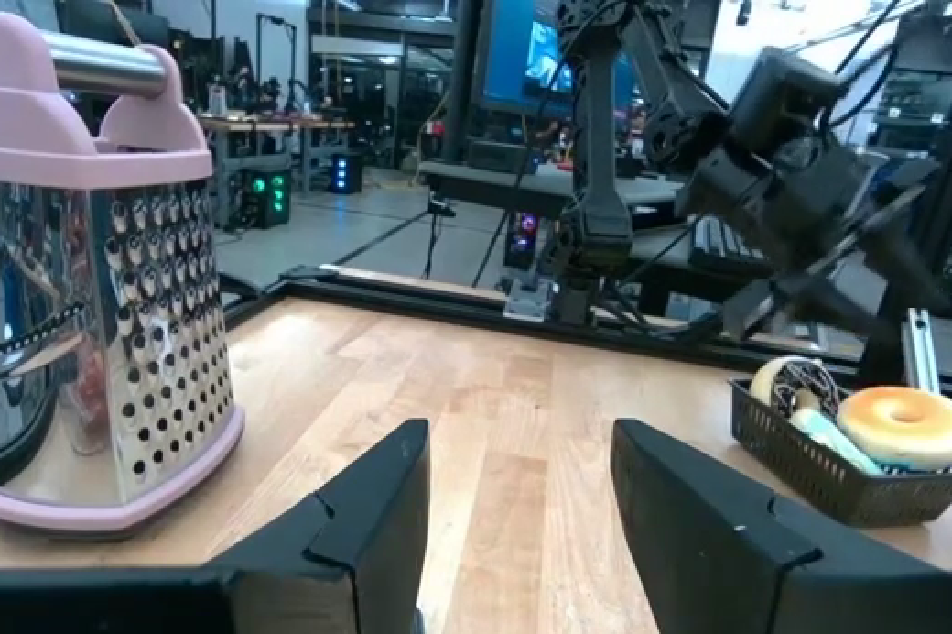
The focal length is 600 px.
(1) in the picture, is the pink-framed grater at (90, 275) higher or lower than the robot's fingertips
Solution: Higher
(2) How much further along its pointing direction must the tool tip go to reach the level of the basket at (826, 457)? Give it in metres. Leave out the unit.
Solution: 0.285
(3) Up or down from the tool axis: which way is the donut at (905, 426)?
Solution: down
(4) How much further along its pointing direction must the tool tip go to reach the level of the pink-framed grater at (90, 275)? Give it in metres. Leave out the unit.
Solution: 0.179
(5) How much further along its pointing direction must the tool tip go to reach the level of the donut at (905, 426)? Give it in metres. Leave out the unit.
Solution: 0.282
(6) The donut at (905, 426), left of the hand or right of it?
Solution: right
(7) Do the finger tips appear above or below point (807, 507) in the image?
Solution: Above
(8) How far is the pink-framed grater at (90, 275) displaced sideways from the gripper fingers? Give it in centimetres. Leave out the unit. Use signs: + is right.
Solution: -19.1
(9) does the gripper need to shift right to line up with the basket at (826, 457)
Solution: Yes
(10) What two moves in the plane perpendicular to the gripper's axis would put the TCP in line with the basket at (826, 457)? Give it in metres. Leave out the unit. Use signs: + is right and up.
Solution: [0.258, -0.178]
